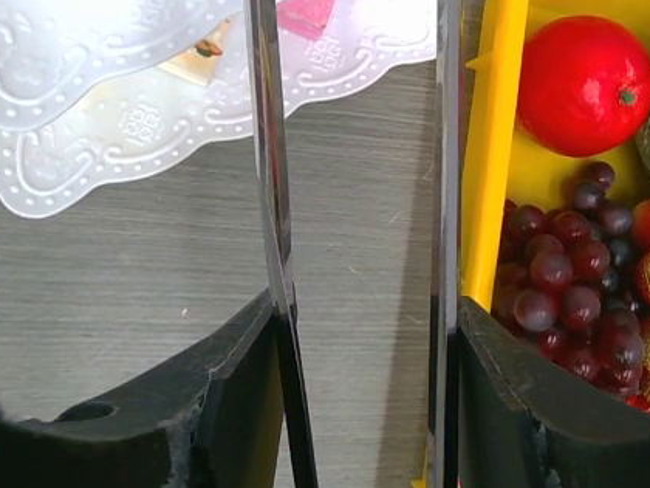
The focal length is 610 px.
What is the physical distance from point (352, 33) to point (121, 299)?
0.611 feet

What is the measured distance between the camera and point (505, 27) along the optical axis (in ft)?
0.98

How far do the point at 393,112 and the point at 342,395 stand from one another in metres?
0.17

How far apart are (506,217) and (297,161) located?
123 millimetres

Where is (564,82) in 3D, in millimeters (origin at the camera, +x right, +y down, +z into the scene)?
(125, -84, 305)

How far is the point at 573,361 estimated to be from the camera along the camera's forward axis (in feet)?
0.93

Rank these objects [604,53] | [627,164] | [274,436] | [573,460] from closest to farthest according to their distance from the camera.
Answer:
[573,460], [274,436], [604,53], [627,164]

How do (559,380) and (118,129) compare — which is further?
(118,129)

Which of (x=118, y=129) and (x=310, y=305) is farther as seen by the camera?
(x=310, y=305)

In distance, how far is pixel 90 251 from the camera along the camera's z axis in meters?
0.32

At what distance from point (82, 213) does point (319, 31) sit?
0.501ft

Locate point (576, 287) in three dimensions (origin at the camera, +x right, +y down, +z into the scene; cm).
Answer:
(12.1, 2.1, 28.1)

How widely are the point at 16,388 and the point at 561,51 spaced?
329 mm

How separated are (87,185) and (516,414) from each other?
267mm

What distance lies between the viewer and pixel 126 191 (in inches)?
12.72

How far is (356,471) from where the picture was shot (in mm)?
360

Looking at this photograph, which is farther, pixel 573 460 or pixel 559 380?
pixel 559 380

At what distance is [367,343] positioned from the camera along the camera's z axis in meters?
0.36

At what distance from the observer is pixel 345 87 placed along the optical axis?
323mm

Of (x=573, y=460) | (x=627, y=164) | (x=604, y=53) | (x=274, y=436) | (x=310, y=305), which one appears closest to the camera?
(x=573, y=460)

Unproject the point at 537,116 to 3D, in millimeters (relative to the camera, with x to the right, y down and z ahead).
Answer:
(117, -70, 322)

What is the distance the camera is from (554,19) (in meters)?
0.36

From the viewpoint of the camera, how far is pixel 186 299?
33.3 cm
